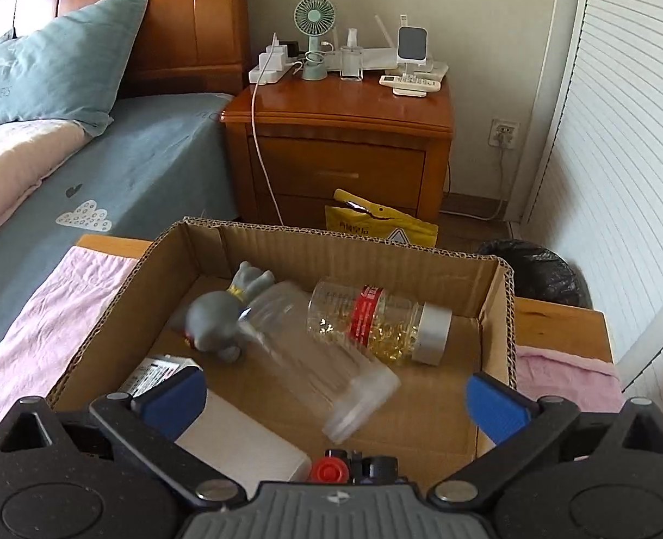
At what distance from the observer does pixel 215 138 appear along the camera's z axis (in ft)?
2.717

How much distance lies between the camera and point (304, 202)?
912 mm

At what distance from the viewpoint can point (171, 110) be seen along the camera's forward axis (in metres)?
0.851

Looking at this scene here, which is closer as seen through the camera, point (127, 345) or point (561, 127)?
point (127, 345)

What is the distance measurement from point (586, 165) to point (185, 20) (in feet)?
3.364

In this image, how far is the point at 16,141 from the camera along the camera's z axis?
24.15 inches

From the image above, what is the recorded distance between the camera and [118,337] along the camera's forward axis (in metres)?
0.247

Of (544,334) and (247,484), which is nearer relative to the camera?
(247,484)

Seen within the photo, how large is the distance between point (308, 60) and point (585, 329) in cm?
84.7

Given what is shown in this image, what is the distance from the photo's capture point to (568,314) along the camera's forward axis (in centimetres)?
31.7

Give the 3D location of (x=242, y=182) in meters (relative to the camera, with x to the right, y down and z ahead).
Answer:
(-0.205, -0.201, 0.907)

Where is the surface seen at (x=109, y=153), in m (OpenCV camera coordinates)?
(-0.461, -0.242, 0.725)

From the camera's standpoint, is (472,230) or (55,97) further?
(472,230)

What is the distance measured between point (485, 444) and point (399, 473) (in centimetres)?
5.5

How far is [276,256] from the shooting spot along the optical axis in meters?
0.301

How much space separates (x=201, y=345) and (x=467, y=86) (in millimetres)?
1065

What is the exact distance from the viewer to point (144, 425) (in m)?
0.074
